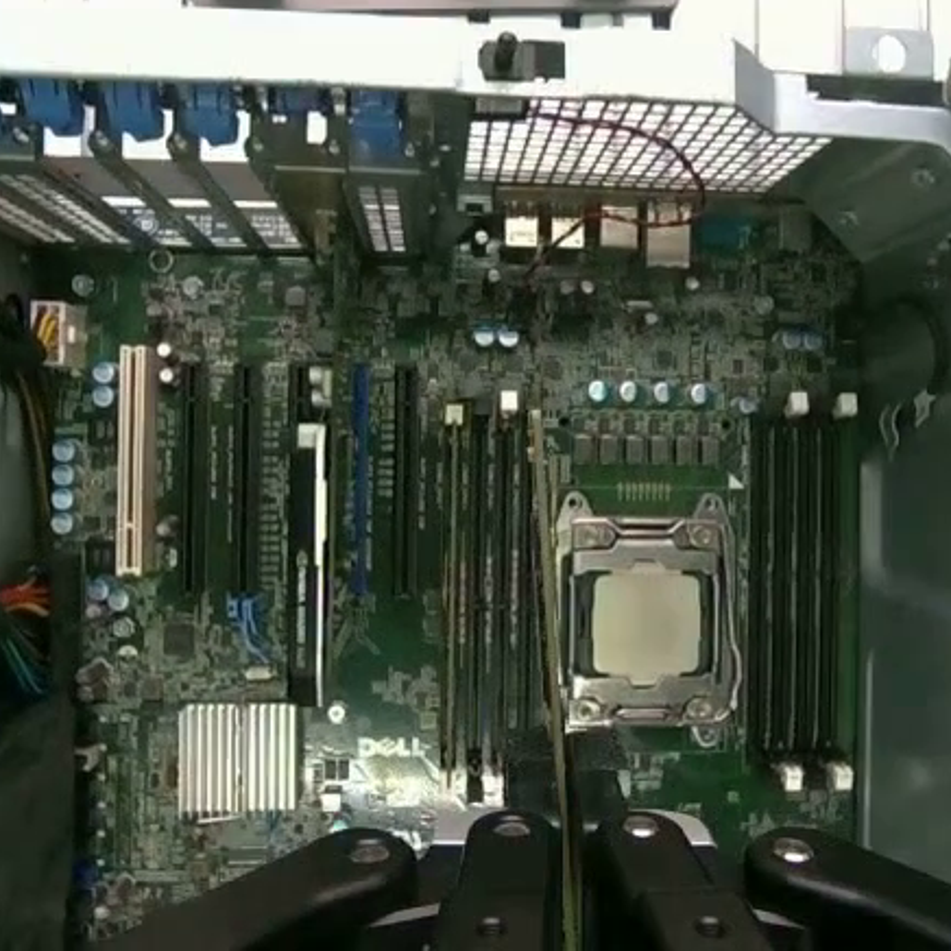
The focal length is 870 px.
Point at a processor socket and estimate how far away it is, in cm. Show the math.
Location: (651, 651)
Endpoints: (645, 521), (654, 726)
Span in pixels = √((654 - 645)² + (726 - 521)²) = 205 px
Real span ≈ 8.2 cm
Depth = focal length × real span / span in pixels = 870 × 8.2 / 205 = 34.8 cm
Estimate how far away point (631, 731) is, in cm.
34.7
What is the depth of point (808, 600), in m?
0.353
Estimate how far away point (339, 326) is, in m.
0.271
